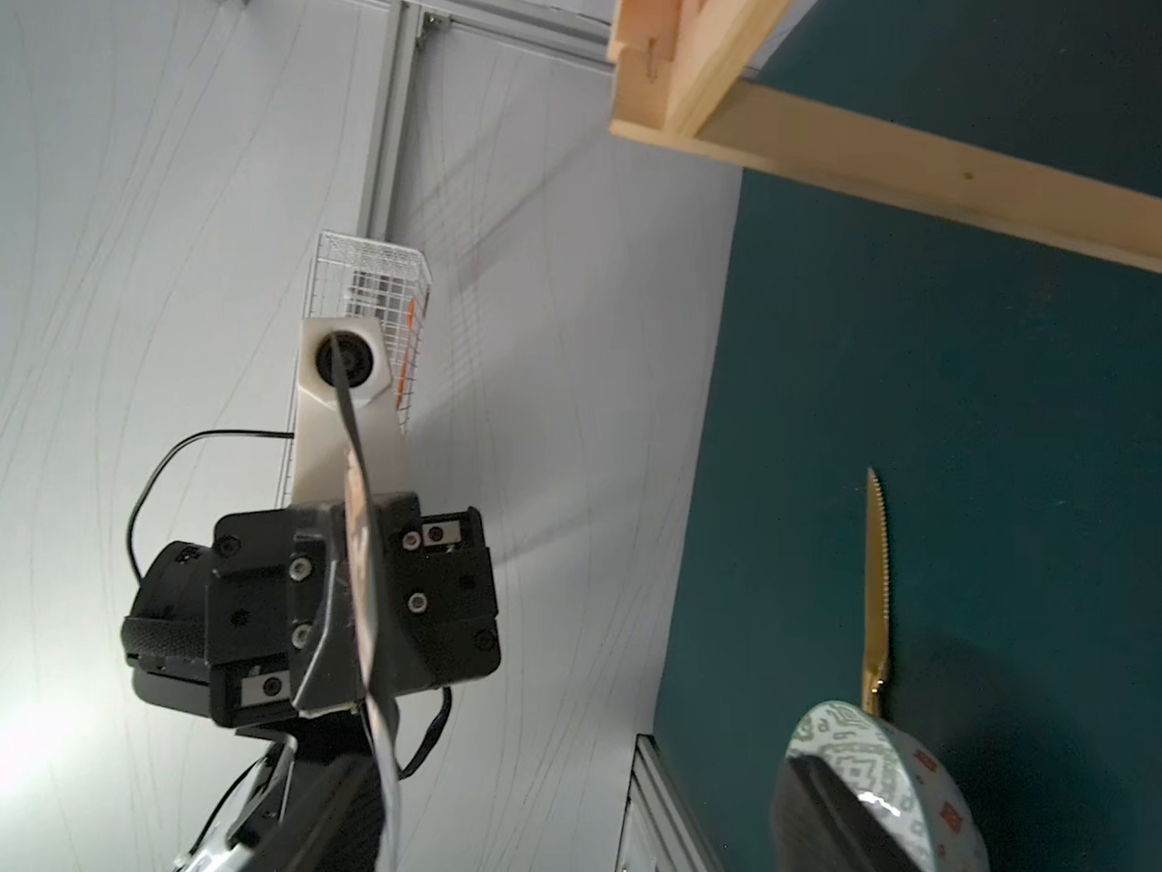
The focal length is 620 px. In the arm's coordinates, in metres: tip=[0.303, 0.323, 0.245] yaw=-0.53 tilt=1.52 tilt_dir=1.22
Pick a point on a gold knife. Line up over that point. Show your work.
Gold knife: pixel (875, 578)
Going straight down, the gripper lands: right of the picture
Error right in the picture ≈ -0.125 m
Error up in the picture ≈ 0.201 m
Picture right, in the arm's axes = (cos(yaw), sin(yaw)) = (cos(-0.53), sin(-0.53)) = (0.863, -0.506)
Picture up, in the arm's axes = (-sin(yaw), cos(yaw)) = (0.506, 0.863)
Move = error right · picture right + error up · picture up = -0.125 · (0.863, -0.506) + 0.201 · (0.506, 0.863) = (-0.006, 0.237) m
Target = tip + move = (0.303, 0.323) + (-0.006, 0.237) = (0.297, 0.560) m
Length of the move = √((-0.006)² + 0.237²) = 0.237 m
Lined up already (within 0.02 m)? 0.237 ≥ 0.02, so no
